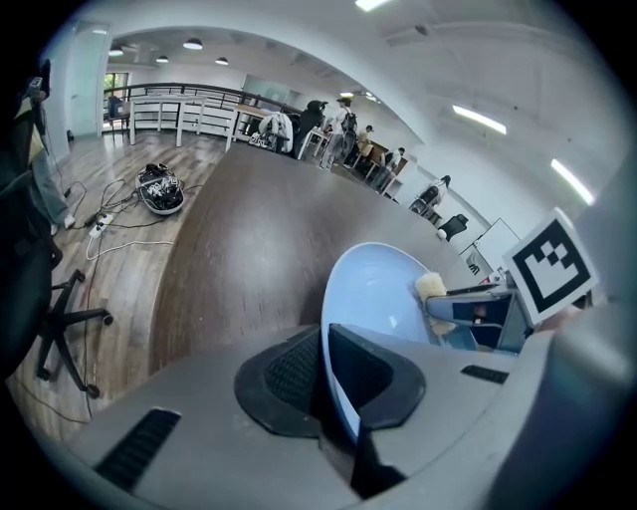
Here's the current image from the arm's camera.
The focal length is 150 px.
The estimated distance from the sponge at column 432, row 290 to pixel column 392, row 127 is 220.8 inches.
The sponge at column 432, row 290 is at a depth of 7.1 inches.
Taking pixel column 292, row 255 as the reference, pixel column 341, row 205 is farther away by 6.0 inches.
